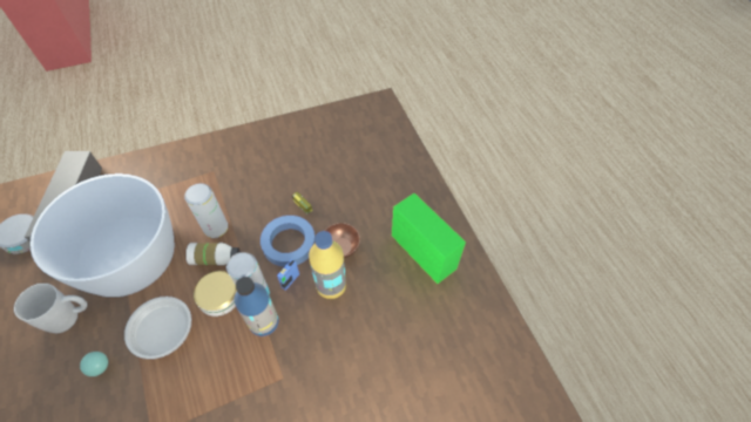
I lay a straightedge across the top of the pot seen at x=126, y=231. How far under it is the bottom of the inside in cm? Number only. 11.6
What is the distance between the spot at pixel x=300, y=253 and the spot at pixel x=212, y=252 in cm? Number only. 17.8
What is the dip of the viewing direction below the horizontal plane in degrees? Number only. 56
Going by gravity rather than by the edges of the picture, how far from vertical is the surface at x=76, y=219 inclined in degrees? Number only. 12
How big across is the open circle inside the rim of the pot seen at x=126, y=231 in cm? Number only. 23.4
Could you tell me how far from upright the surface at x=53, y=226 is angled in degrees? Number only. 8
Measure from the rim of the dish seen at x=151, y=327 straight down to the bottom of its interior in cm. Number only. 1.7
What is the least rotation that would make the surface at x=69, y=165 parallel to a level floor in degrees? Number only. 0
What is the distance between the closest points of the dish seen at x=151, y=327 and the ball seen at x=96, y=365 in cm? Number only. 3.8
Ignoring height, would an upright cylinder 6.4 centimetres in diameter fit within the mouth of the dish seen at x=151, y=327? yes
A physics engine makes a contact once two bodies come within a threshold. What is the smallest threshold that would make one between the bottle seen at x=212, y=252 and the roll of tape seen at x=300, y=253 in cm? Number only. 4.4
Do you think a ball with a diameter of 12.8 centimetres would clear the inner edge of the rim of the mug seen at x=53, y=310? no
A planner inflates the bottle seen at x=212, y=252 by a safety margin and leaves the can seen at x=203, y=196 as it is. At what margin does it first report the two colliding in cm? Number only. 2.7
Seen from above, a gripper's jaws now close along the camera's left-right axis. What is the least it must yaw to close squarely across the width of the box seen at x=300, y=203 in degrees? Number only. 43
